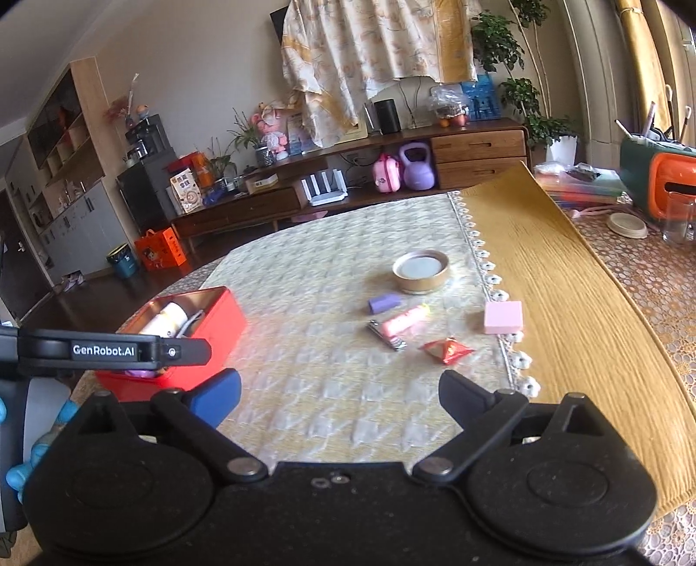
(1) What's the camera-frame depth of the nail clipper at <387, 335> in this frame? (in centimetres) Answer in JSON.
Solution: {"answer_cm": 34}
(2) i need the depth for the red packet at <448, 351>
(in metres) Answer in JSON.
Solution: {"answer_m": 0.28}
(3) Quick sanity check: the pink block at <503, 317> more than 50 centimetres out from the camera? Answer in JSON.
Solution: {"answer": false}
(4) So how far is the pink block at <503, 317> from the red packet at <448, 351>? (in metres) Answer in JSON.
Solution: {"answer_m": 0.08}
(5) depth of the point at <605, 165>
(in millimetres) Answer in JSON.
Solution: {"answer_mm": 1148}
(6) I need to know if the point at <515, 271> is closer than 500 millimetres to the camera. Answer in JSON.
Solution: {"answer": true}
